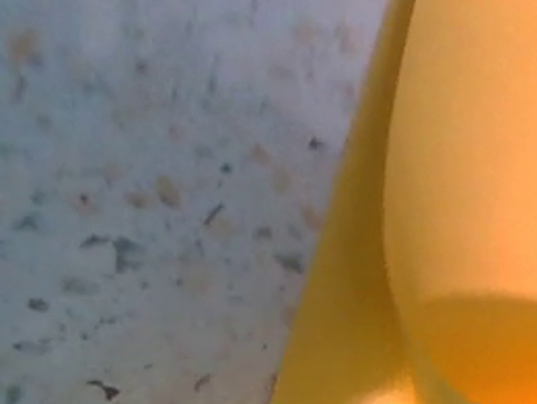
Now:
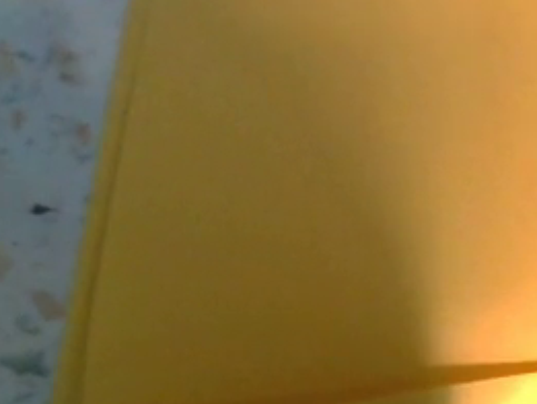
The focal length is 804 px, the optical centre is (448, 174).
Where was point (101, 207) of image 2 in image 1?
[355, 147]
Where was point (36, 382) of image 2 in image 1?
[293, 277]
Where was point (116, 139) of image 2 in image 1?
[371, 96]
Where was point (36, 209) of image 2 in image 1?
[313, 143]
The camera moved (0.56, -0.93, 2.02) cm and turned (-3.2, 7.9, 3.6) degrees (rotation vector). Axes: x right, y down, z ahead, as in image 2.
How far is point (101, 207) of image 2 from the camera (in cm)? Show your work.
Same point in image 1: (355, 147)
Lens distortion: small
Without the rotation = (355, 147) rotated by (3.2, -7.9, -3.6) degrees = (237, 110)
Shift in x = 237 - 101 = 136 px
Pixels from centre = 237 - 448 = -211 px
Depth = (focal length * move right - pixels from centre * move ahead) / shift = (804 * 0.56 - (-211) * 2.02) / 136 = (450.24 - (-426.22)) / 136 = 876.46 / 136 = 6.4 cm
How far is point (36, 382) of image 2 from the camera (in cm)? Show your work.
Same point in image 1: (293, 277)
Lens distortion: small
Without the rotation = (293, 277) rotated by (3.2, -7.9, -3.6) degrees = (181, 248)
Shift in x = 181 - 36 = 145 px
Pixels from centre = 181 - 448 = -267 px
Depth = (focal length * move right - pixels from centre * move ahead) / shift = (804 * 0.56 - (-267) * 2.02) / 145 = (450.24 - (-539.34)) / 145 = 989.58 / 145 = 6.8 cm
